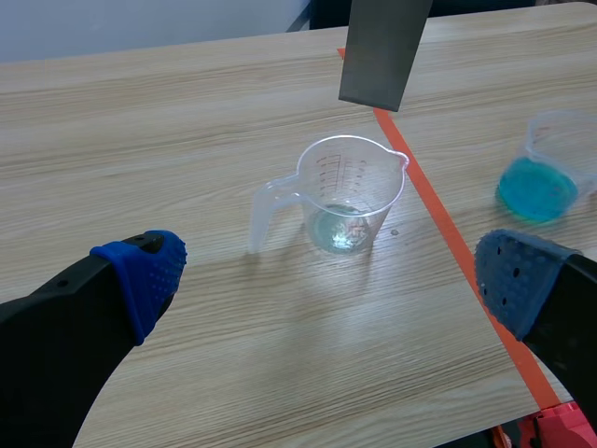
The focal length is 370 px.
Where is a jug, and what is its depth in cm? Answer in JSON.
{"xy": [347, 182], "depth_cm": 38.4}
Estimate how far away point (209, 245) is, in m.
0.38
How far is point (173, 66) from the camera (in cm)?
53.8
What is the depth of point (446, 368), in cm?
31.7
